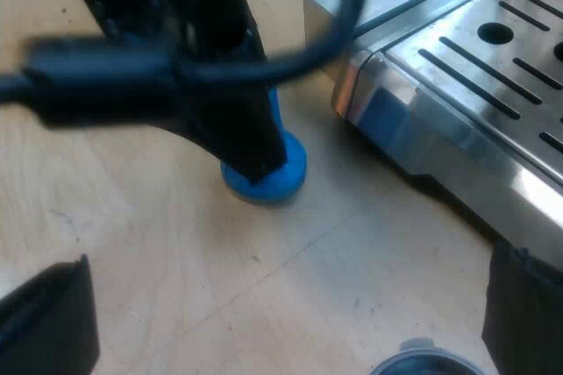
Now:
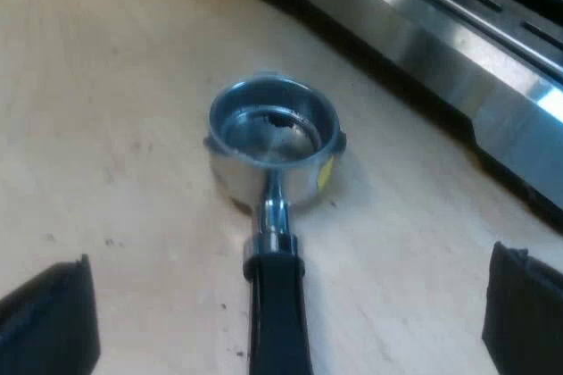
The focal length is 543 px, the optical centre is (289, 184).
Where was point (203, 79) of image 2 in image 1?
[354, 300]
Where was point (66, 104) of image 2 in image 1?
[206, 332]
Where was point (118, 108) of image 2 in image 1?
[261, 340]
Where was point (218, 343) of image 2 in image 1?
out of view
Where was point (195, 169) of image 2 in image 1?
out of view
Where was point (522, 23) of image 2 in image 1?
out of view
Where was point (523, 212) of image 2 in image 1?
out of view
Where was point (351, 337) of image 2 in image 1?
out of view
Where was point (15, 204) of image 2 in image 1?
out of view
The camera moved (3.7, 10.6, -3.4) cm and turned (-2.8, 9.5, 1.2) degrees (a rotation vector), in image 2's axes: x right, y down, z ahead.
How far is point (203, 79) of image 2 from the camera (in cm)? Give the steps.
Match in image 1: (354, 300)
Lens distortion: small
With the camera's turn undone = (354, 300) rotated by (2.8, -9.5, -1.2) degrees = (266, 271)
Shift in y = 271 - 79 = 192 px
Pixels from centre = 271 - 184 = 87 px
Depth = (focal length * move down - pixels from centre * move ahead) / shift = (543 * 10.6 - 87 * (-3.4)) / 192 = (5755.8 - (-295.8)) / 192 = 6051.6 / 192 = 31.5 cm
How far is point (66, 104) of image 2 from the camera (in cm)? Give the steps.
Match in image 1: (206, 332)
Lens distortion: small
With the camera's turn undone = (206, 332) rotated by (2.8, -9.5, -1.2) degrees = (115, 312)
Shift in y = 312 - 104 = 208 px
Pixels from centre = 312 - 184 = 128 px
Depth = (focal length * move down - pixels from centre * move ahead) / shift = (543 * 10.6 - 128 * (-3.4)) / 208 = (5755.8 - (-435.2)) / 208 = 6191 / 208 = 29.8 cm
